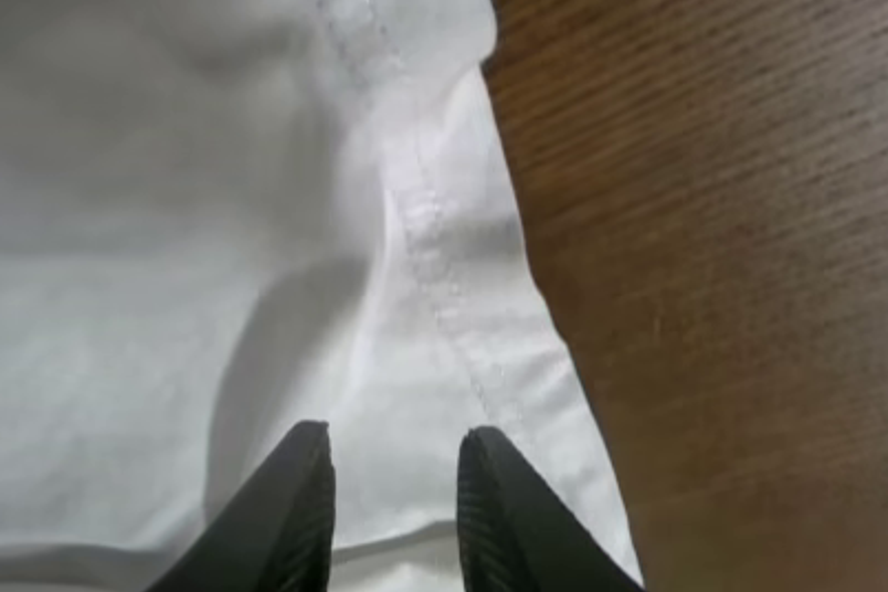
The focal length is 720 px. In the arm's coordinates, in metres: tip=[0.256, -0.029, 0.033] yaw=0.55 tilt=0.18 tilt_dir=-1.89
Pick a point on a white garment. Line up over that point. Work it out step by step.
White garment: at (107, 233)
Where the gripper would land: (424, 273)
Gap right in the picture ~ -0.061 m
Gap up in the picture ~ 0.002 m
Picture right, in the arm's axes = (cos(yaw), sin(yaw)) = (cos(0.55), sin(0.55)) = (0.853, 0.523)
Picture up, in the arm's axes = (-sin(yaw), cos(yaw)) = (-0.523, 0.853)
Move = gap right * picture right + gap up * picture up = -0.061 * (0.853, 0.523) + 0.002 * (-0.523, 0.853) = (-0.053, -0.030) m
Target = tip + move = (0.256, -0.029) + (-0.053, -0.030) = (0.203, -0.059) m
Length of the move = sqrt((-0.053)**2 + (-0.030)**2) = 0.061 m
Already lined up (within 0.02 m)? 0.061 >= 0.02, so no
